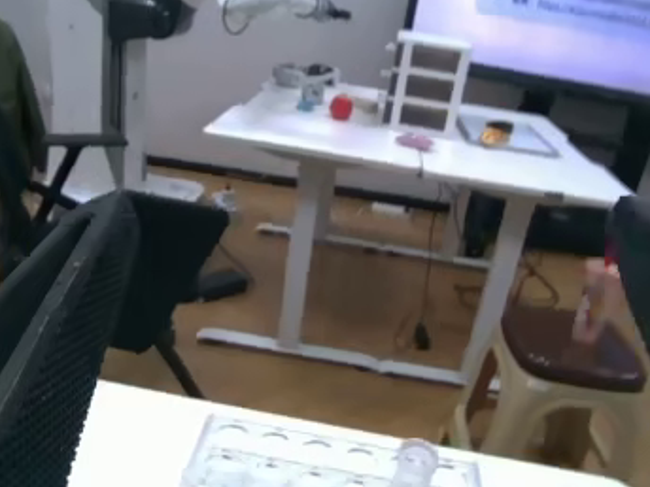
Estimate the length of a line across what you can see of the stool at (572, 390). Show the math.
Physical size ≈ 40.1 cm
Opposite edges: (478, 372), (639, 403)
Size in the image = √((639 − 478)² + (403 − 372)²) = 164 px
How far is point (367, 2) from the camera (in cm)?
300.9
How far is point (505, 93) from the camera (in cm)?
294.1
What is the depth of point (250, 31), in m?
3.179
